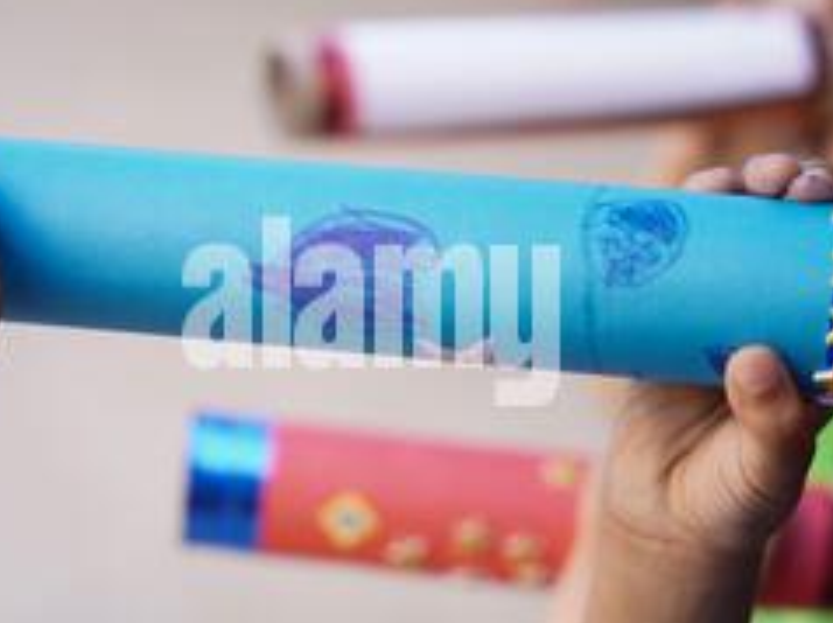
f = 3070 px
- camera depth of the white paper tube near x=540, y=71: 1137mm
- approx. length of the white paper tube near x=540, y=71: 203mm
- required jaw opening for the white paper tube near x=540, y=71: 39mm
